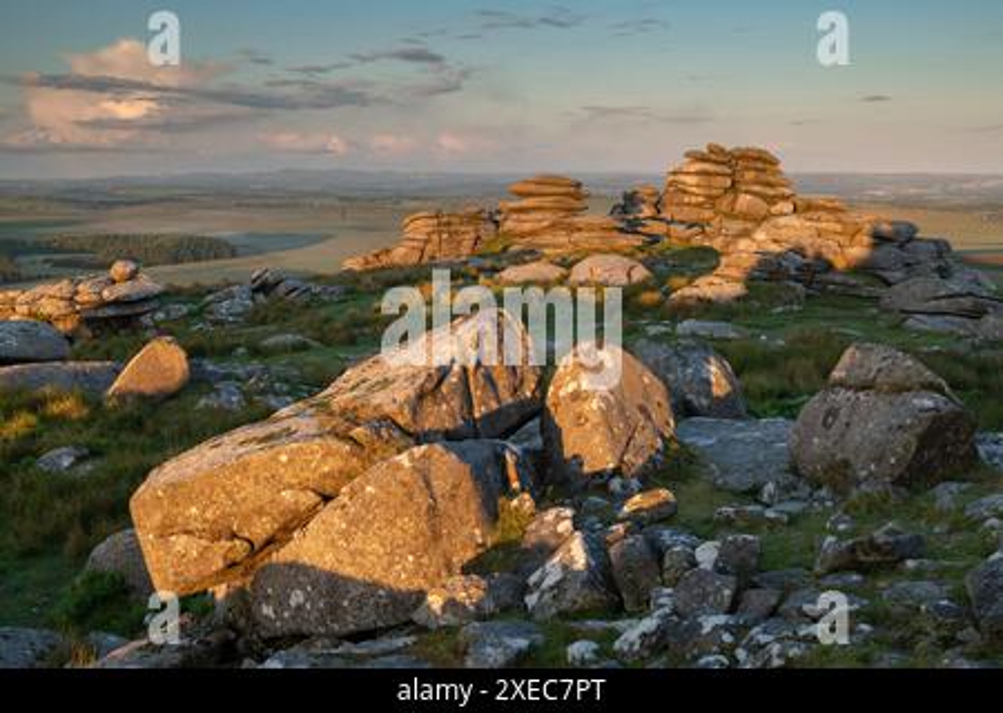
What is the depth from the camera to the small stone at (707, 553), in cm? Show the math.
Opposite edges: (707, 540), (707, 569)
Actual size across the view ≈ 30.1 cm
Apparent size = 569 - 540 = 29 px
Focal length ≈ 860 px
Distance = focal length × actual size / apparent size = 860 × 30.1 / 29 = 892.6 cm
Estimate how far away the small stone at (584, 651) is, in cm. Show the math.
Opposite edges: (565, 652), (599, 652)
Actual size across the view ≈ 29.3 cm
Apparent size = 599 - 565 = 34 px
Distance = focal length × actual size / apparent size = 860 × 29.3 / 34 = 741.1 cm
